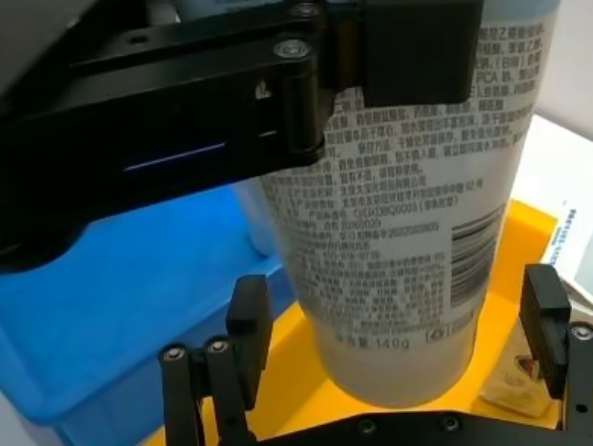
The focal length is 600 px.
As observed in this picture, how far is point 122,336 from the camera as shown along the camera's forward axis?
37.9cm

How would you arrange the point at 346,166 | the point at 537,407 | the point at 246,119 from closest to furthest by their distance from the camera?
the point at 246,119
the point at 346,166
the point at 537,407

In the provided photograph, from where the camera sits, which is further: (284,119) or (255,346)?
(255,346)

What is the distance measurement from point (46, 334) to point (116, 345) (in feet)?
0.148

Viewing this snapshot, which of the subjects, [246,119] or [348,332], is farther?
[348,332]

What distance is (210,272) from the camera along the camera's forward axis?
15.99 inches

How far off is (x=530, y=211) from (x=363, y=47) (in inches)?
10.51

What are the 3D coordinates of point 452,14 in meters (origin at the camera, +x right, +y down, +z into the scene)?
(0.023, -0.031, 0.085)

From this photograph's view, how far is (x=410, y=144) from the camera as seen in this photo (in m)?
0.108

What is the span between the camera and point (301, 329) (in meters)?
0.295

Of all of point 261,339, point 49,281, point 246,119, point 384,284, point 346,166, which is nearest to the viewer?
point 246,119

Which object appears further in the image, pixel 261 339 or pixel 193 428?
pixel 261 339

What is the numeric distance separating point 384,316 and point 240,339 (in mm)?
36

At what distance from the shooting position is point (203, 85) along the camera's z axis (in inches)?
3.37

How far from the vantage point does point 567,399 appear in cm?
11.7

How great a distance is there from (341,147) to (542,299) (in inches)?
3.02

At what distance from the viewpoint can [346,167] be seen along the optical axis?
0.368 feet

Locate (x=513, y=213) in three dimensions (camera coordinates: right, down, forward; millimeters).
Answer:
(124, -5, 329)

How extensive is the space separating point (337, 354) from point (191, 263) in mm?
261

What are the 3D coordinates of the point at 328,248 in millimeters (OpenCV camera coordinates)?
(7, 5, 129)

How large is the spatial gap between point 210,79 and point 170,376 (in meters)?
0.077

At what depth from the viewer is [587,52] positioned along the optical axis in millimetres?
446

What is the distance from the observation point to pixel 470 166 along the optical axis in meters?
0.113
